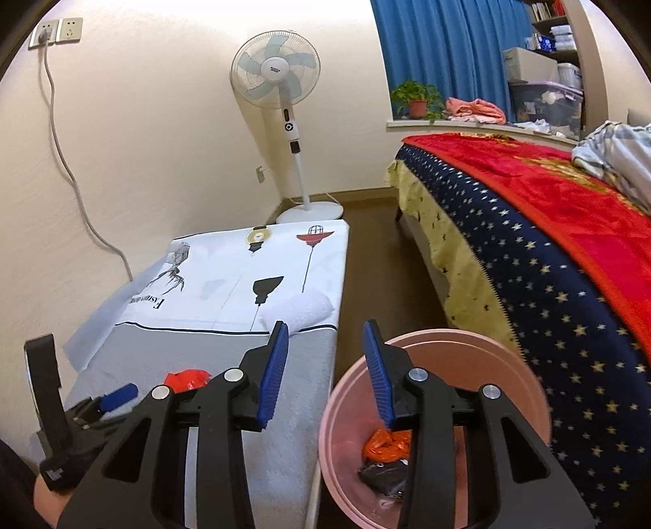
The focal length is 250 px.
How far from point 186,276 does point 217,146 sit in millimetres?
639

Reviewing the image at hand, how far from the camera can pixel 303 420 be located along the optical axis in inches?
8.32

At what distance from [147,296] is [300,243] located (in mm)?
354

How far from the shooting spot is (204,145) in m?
0.78

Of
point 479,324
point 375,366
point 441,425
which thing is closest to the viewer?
point 441,425

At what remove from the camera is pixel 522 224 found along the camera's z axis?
0.24 meters

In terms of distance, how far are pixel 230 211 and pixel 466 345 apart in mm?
972

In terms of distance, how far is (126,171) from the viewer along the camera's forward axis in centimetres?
43.5

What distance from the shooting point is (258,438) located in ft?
0.65

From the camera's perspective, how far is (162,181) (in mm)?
574

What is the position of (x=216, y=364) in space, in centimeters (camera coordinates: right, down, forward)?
(-14.3, 13.0, 29.0)

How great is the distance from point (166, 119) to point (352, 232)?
101.4cm

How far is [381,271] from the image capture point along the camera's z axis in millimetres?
1017

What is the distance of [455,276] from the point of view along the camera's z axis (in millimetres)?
408

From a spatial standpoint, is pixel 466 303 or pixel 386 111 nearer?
pixel 466 303

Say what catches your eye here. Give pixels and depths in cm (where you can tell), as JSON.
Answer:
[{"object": "wall cable", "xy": [68, 171]}, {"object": "standing fan", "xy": [285, 101], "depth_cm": 109.2}, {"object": "dark wrapper", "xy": [383, 476], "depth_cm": 27.8}, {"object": "orange bag", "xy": [387, 443], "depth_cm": 31.6}, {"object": "pink bin", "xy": [448, 343], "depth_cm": 27.7}, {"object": "starred blanket", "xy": [550, 294]}]

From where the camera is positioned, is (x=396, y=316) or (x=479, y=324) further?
(x=396, y=316)

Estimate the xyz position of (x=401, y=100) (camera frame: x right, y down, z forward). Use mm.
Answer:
(508, -1105, 1374)
